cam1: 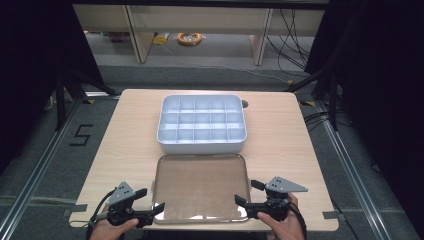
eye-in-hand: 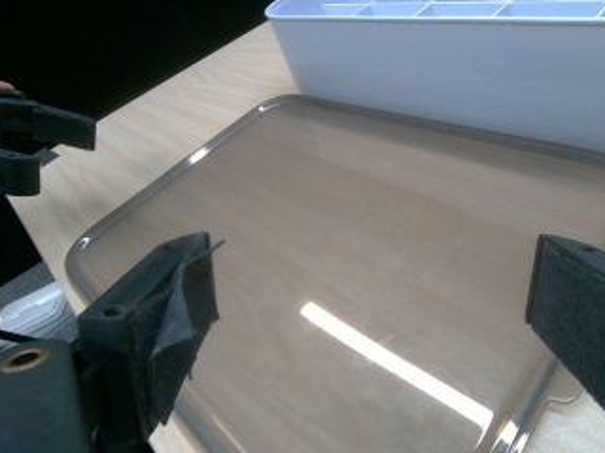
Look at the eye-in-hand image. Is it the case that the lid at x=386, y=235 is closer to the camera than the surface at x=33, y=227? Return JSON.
{"result": true}

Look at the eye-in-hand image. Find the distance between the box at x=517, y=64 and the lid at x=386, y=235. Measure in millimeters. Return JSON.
{"result_mm": 120}

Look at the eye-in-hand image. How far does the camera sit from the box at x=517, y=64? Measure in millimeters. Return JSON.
{"result_mm": 220}

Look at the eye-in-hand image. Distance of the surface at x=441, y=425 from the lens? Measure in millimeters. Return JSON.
{"result_mm": 156}

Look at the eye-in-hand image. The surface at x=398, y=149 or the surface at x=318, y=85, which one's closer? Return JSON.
{"result": "surface at x=398, y=149"}

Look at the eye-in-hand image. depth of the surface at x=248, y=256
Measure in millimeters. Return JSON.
{"result_mm": 258}

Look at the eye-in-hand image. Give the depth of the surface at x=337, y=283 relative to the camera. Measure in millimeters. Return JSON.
{"result_mm": 220}

